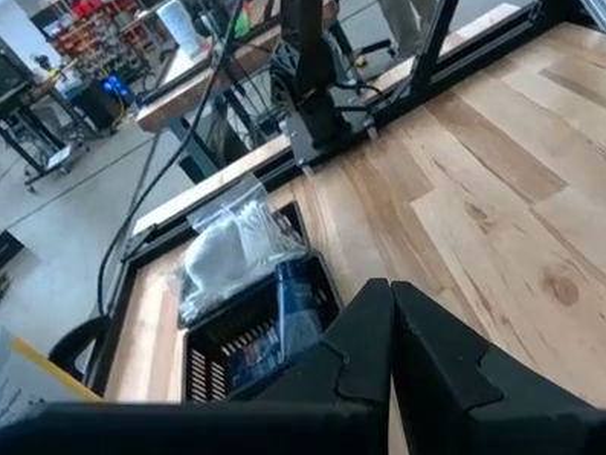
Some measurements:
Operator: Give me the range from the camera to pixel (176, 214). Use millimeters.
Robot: Approximately 827mm.
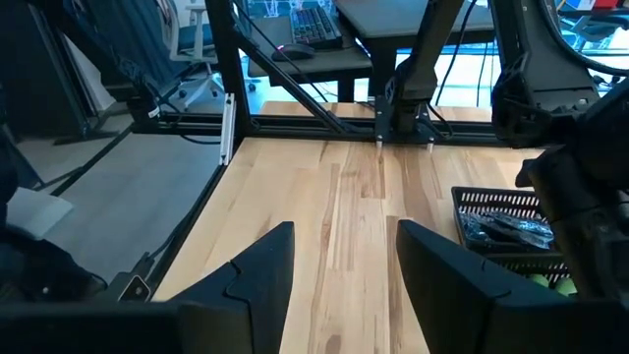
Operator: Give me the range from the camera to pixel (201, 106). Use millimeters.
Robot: Approximately 2679mm.
